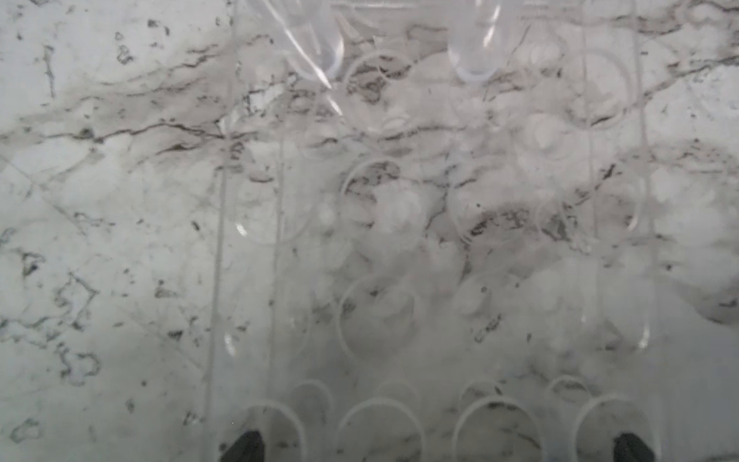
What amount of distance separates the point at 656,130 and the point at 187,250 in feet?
0.405

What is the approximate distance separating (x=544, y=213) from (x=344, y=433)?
2.72 inches

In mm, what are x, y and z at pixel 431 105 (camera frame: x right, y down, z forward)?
(17, -31, 113)

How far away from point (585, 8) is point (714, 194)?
2.33 inches

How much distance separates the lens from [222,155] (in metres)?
0.117

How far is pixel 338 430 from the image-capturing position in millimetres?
105

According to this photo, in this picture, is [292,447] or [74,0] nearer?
[292,447]

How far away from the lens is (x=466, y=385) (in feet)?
0.337

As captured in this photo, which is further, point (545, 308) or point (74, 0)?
point (74, 0)

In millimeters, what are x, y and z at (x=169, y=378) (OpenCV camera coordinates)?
(-44, 31, 111)

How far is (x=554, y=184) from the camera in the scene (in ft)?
0.348

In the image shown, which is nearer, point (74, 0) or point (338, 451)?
point (338, 451)

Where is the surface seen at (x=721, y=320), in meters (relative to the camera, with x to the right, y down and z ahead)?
(0.089, 0.021, 0.097)

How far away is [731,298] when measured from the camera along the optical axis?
97 mm

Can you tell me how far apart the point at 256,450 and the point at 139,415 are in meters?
0.033

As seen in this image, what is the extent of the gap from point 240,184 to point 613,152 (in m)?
0.096

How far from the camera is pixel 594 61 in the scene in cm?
10.9

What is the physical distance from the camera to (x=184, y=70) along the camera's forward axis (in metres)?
0.121

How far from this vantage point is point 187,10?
0.123m

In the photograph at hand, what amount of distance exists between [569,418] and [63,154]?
13.7 centimetres

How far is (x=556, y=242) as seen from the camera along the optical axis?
0.342 feet
